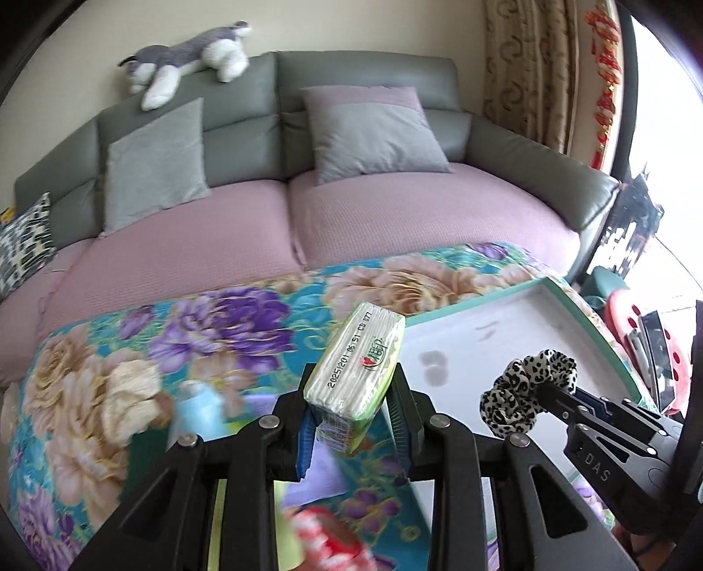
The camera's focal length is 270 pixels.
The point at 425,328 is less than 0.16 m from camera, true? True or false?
false
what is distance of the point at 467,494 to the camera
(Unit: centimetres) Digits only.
4.8
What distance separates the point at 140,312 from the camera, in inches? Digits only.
13.4
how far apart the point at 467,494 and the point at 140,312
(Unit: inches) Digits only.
18.5
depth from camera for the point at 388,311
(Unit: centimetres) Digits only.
10.6
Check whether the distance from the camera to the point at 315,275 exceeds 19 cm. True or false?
true
